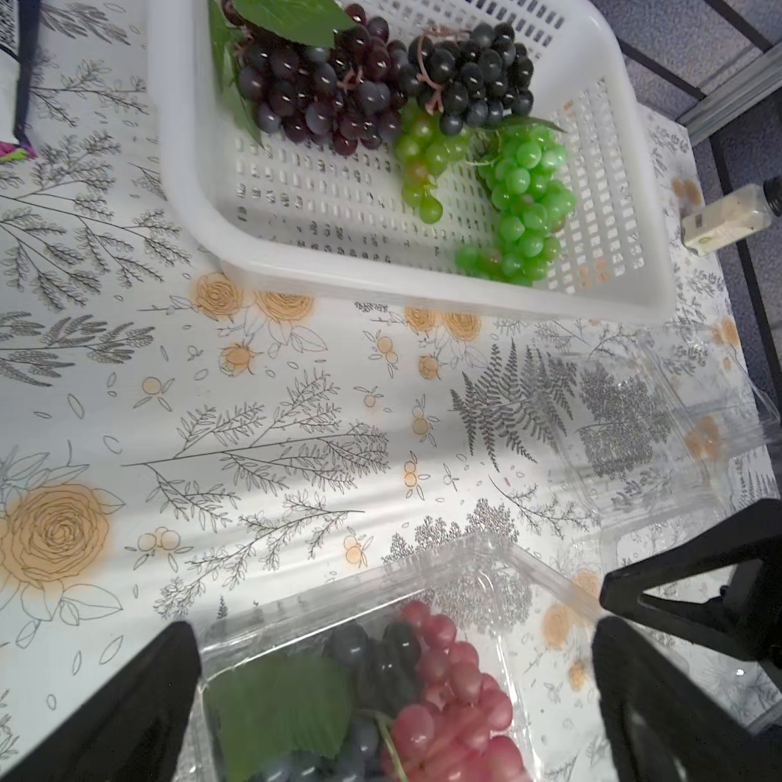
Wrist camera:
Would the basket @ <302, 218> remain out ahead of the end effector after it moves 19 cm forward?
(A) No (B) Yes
B
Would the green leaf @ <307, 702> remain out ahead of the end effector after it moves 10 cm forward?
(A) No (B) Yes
A
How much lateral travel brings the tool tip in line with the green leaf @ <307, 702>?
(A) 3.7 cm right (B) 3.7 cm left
B
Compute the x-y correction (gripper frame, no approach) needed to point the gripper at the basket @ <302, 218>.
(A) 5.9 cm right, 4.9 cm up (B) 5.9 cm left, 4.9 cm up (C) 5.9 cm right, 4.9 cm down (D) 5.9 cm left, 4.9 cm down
B
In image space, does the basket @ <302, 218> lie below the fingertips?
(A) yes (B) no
B
